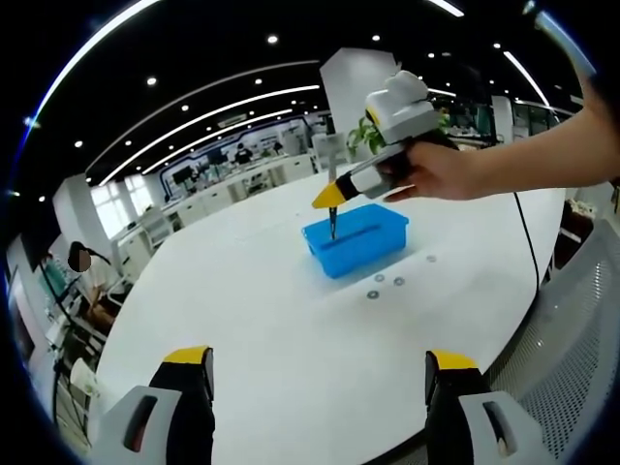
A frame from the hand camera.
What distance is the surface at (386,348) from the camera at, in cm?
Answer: 20.1 cm
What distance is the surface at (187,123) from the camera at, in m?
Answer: 3.178 m
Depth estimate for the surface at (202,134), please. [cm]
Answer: 415.2 cm
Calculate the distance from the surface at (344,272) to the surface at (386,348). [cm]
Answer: 14.8 cm
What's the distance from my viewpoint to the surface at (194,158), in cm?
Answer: 430.1 cm
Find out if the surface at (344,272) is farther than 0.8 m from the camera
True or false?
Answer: false
